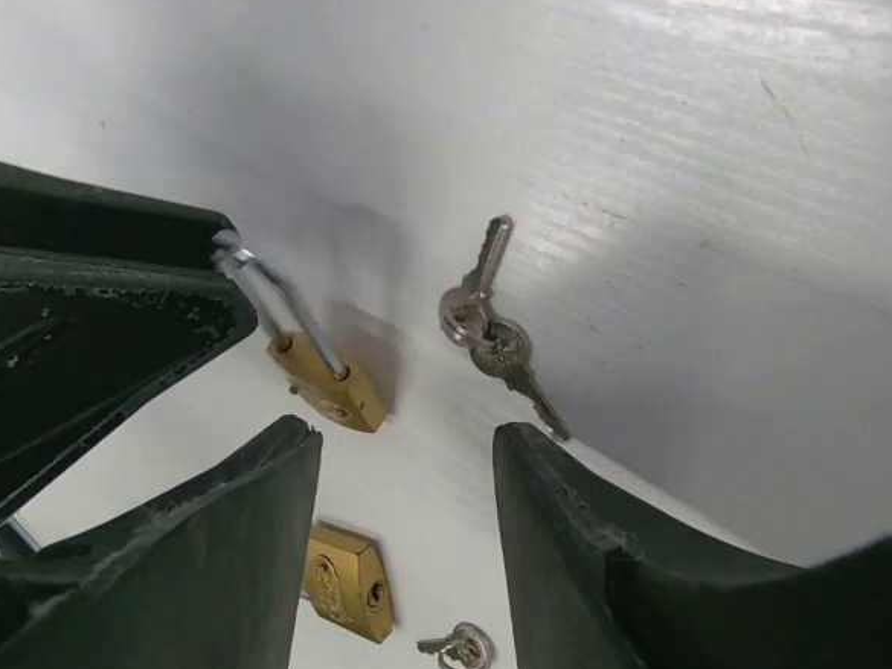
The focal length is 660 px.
Estimate how far from the lens the brass padlock near x=331, y=383 is. (in mm) Reply in plain English.
The brass padlock near x=331, y=383 sits about 188 mm away.
Is the gripper pointing at the key near x=502, y=360 tightly enough, meaning within 40 mm? Yes or no?
Yes
Gripper pointing at the brass padlock near x=331, y=383 with under 20 mm of offset from its axis? Yes or no?
No
Compute the distance along the gripper's forward axis from the finger tips to the key near x=502, y=360. (in mm) Reply in plain English.
About 20 mm, forward only.
